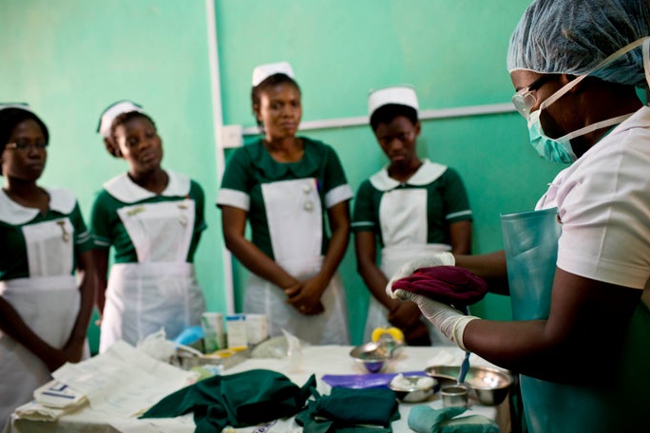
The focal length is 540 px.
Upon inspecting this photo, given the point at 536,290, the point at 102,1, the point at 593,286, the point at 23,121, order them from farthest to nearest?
the point at 102,1 → the point at 23,121 → the point at 536,290 → the point at 593,286

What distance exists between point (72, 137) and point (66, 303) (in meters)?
1.51

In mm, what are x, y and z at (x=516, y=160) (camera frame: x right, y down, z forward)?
(927, -274, 2635)

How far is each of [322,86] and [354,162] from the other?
460 millimetres

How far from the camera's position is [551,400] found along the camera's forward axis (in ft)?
3.37

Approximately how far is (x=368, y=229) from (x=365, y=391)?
1237 millimetres

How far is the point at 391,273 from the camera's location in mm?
2490

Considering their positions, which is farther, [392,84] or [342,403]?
[392,84]

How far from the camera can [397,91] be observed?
2555 mm

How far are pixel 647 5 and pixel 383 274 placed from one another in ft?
5.40

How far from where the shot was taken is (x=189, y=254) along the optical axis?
2.63m

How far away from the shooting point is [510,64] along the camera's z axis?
1142 millimetres

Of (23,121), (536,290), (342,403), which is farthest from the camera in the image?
(23,121)

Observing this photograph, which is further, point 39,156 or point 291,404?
point 39,156

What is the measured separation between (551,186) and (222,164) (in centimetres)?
235

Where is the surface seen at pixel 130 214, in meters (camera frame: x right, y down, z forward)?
(-0.90, -0.01, 2.52)

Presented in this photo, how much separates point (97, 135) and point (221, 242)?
109cm

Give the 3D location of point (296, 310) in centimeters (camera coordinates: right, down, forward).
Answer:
(-13, 42, 242)

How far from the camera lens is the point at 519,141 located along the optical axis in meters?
2.65

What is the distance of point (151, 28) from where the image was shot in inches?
131

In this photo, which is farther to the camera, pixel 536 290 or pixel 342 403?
pixel 342 403

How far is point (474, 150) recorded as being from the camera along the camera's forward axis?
9.05ft

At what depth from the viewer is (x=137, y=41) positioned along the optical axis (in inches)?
132
